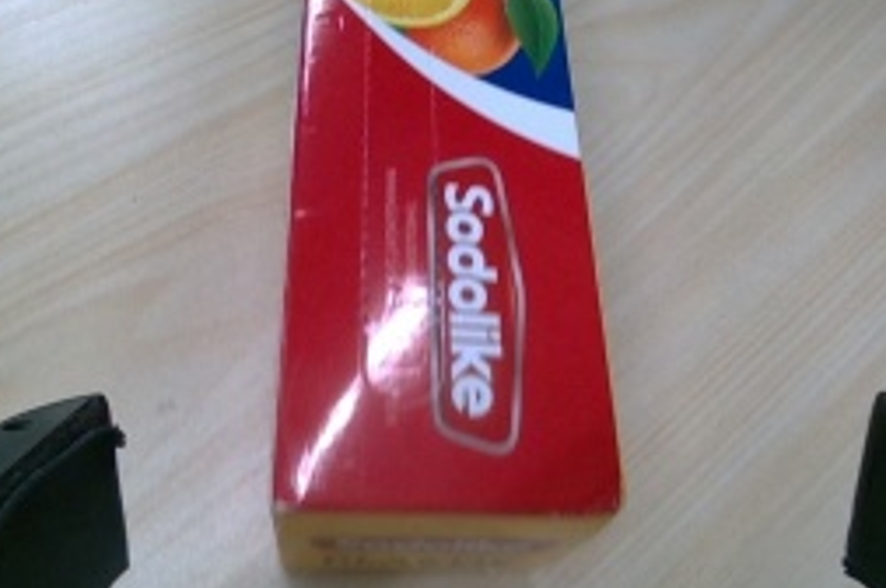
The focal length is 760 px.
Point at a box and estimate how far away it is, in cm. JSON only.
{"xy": [450, 460], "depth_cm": 11.8}
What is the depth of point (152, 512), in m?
0.155
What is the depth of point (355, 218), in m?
0.132
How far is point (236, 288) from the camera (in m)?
0.177
